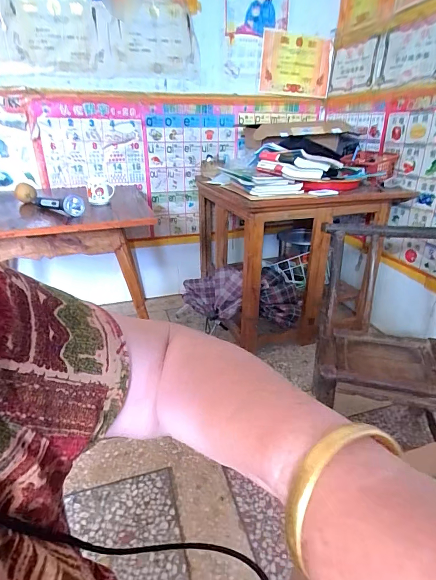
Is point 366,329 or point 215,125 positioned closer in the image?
point 366,329

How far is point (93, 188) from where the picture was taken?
49.86 inches

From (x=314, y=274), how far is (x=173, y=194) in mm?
892

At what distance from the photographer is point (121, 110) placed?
5.319 feet

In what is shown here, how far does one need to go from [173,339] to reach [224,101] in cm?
175.3

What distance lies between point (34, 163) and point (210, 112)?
888 millimetres

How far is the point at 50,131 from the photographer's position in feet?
5.24

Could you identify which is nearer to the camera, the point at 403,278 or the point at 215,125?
the point at 403,278

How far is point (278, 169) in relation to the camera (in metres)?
1.23

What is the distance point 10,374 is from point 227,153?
181.7cm

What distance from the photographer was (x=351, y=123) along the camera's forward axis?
1.50 metres

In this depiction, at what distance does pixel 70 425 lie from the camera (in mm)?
232

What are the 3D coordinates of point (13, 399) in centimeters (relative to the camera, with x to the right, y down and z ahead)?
(-12.1, 6.5, 20.1)

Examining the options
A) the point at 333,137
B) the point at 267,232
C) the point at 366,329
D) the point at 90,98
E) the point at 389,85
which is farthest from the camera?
the point at 267,232

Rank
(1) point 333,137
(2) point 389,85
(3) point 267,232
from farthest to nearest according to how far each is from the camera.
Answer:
(3) point 267,232
(1) point 333,137
(2) point 389,85

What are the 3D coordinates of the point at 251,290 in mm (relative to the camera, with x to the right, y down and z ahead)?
(137, 3, 1400)

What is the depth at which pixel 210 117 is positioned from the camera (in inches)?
68.84

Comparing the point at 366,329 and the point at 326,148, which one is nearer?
the point at 366,329

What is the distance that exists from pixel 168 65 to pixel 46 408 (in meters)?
1.93

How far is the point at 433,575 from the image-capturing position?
8.8cm

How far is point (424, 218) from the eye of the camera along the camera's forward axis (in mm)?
1298

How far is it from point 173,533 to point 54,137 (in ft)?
5.45

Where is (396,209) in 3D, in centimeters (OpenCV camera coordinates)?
(73.0, -33.0, 138.7)
